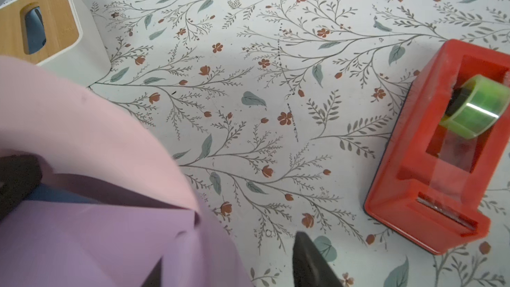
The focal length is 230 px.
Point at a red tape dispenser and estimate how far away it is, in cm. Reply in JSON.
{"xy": [464, 100], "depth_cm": 17.0}
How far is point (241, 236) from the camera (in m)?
0.218
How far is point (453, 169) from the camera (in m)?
0.161
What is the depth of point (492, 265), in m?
0.181
